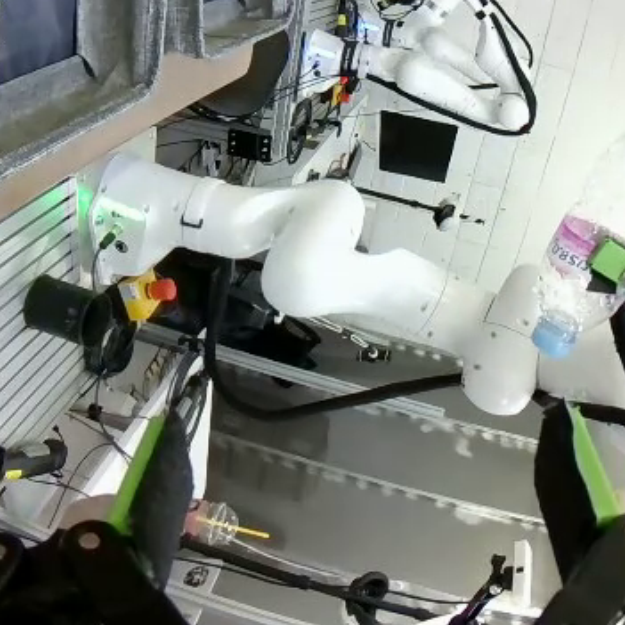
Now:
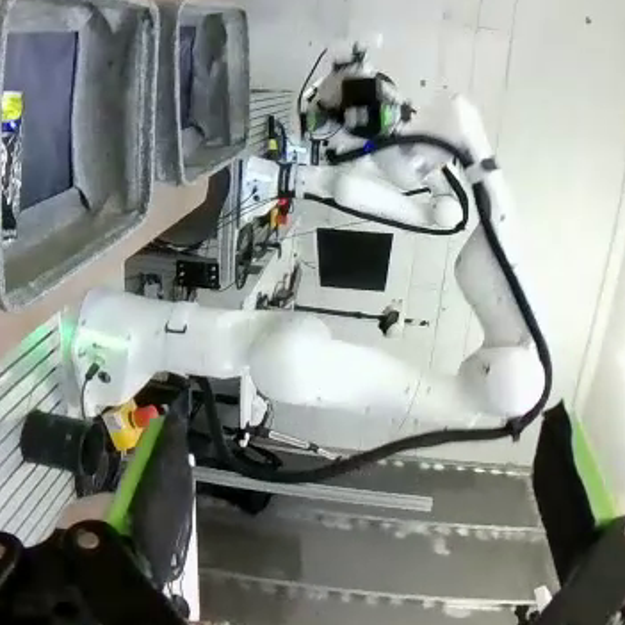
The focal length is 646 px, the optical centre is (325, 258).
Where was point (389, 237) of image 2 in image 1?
[453, 129]
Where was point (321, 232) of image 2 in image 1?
[385, 115]
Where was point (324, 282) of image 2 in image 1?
[384, 166]
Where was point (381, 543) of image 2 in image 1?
[406, 435]
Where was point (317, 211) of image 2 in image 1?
[382, 93]
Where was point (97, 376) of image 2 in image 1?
[113, 245]
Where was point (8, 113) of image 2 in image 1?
out of view
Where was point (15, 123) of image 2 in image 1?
out of view
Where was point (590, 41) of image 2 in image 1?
out of view
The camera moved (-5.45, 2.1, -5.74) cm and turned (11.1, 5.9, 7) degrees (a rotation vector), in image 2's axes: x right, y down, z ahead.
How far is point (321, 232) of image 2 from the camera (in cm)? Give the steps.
Same point in image 1: (385, 115)
Lens distortion: small
Corrected for the turn = (385, 115) rotated by (-11.1, -5.9, -7) degrees = (308, 240)
Shift in x = 308 - 321 = -13 px
Pixels from centre = 308 - 325 = -17 px
Depth = (focal length * move right - pixels from centre * move ahead) / shift = (646 * (-5.45) - (-17) * (-5.74)) / (-13) = (-3520.7 - 97.58) / (-13) = -3618.28 / (-13) = 278.3 cm
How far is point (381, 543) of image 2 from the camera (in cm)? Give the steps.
Same point in image 1: (406, 435)
Lens distortion: too large to triangulate
Depth by eye ≈ 354.1 cm
